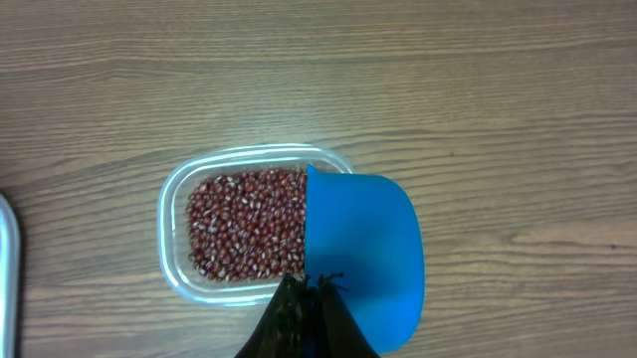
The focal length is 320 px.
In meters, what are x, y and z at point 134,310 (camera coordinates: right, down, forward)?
(-0.170, 0.125, 0.300)

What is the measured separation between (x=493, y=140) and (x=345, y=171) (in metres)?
0.192

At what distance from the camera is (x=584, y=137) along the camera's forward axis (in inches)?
13.91

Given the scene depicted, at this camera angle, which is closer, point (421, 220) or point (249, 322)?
point (249, 322)

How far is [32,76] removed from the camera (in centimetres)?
32.5

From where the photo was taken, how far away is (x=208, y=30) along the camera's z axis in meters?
0.344

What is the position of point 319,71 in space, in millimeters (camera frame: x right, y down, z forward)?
(4, -114, 345)

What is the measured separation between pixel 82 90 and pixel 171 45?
10.1 centimetres

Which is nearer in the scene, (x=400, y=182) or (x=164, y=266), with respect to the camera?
(x=164, y=266)

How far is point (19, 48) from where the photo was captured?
0.328m

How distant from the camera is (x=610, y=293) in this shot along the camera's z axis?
0.330 m

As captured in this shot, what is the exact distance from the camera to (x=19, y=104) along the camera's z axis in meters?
0.320

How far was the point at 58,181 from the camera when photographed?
312 mm

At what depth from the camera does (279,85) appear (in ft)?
1.116

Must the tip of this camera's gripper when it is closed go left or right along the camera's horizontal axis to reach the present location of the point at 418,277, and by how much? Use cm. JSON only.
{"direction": "right", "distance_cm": 3.3}

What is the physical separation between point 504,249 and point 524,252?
22 mm

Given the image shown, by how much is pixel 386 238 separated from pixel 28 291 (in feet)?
1.173

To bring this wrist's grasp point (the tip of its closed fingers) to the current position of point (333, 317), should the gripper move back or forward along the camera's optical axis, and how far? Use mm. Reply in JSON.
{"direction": "back", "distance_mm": 27}

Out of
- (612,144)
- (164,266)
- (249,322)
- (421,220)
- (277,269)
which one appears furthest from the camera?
(612,144)

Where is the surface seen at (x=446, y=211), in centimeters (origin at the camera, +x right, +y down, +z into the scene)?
(13.4, 3.5, 33.2)

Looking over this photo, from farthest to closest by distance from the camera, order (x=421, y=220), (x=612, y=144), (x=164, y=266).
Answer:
(x=612, y=144), (x=421, y=220), (x=164, y=266)

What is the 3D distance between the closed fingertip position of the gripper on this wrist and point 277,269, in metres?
0.178

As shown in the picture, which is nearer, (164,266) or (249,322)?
(164,266)

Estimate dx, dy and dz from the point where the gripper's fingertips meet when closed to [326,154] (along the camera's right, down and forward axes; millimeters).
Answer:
(9, -53, 163)

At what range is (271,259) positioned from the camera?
265mm

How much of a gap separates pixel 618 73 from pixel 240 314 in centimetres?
49.2

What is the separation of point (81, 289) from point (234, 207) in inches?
6.82
